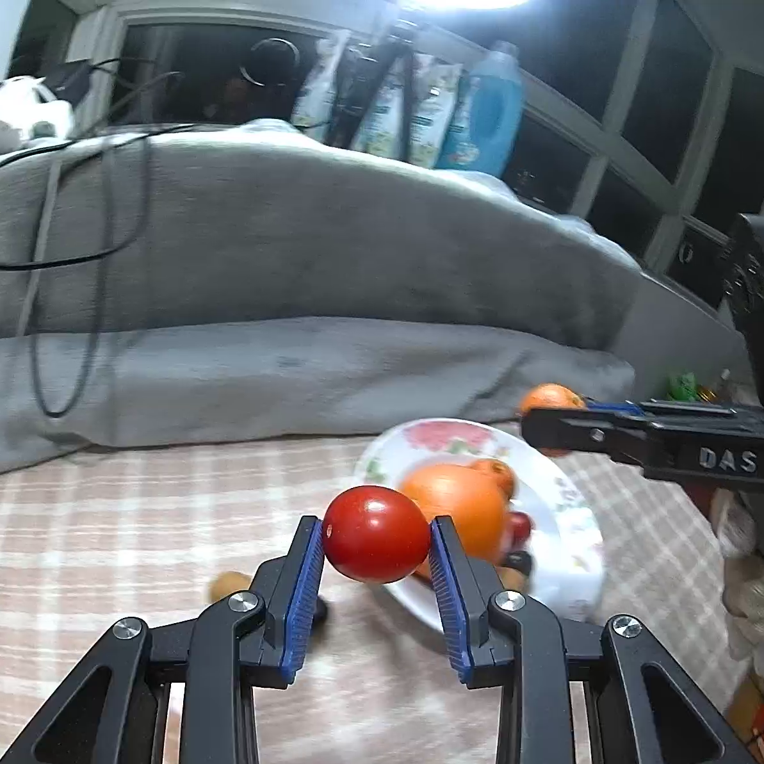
The nearer to the camera, of the white flowered plate and the red tomato near [375, 536], is the red tomato.
The estimated width of the red tomato near [375, 536] is 32 millimeters.
